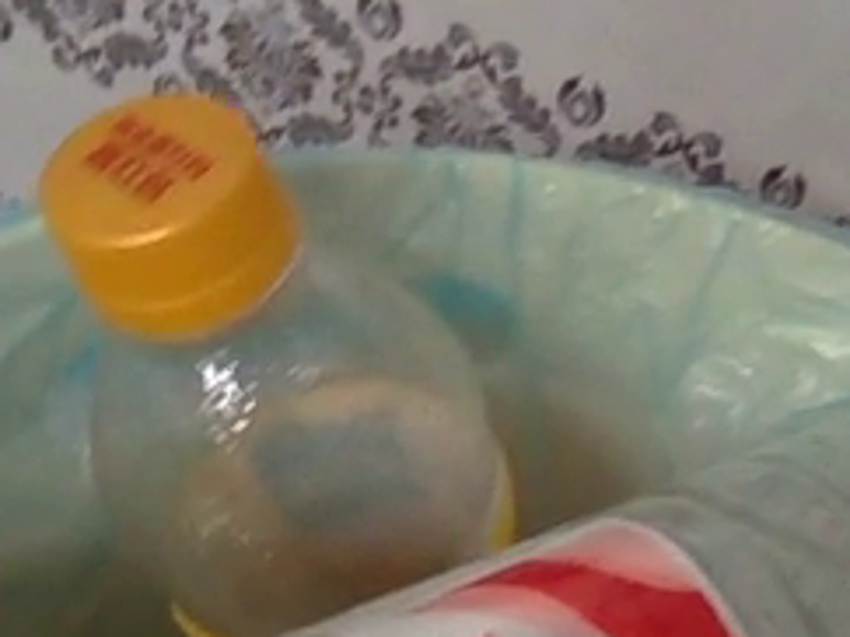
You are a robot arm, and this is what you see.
Prompt: Swinging the camera right or left: which one points it more away from the orange cap seen at (166, 215)?
Response: Right.

Prompt: To turn away from the orange cap seen at (166, 215), should the wrist camera pan left or right?
Response: Right.

